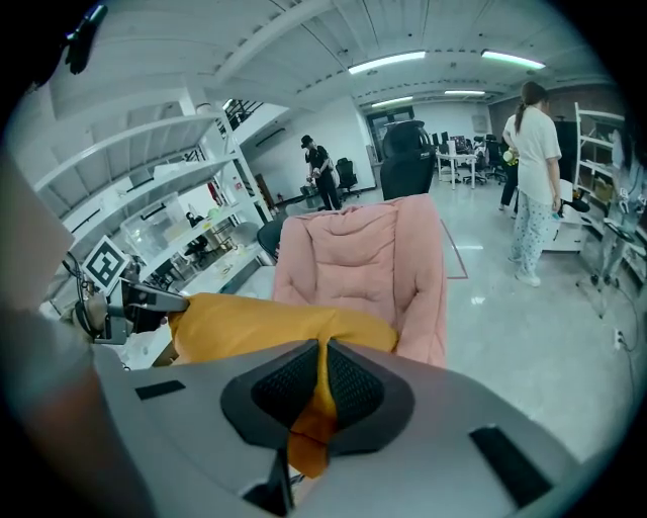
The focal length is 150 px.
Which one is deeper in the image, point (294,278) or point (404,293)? point (294,278)
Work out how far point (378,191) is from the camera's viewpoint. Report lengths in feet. 13.1
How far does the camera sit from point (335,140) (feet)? 11.9
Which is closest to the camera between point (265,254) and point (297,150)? point (265,254)
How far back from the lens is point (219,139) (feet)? 4.0
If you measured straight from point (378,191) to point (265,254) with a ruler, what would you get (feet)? 12.0
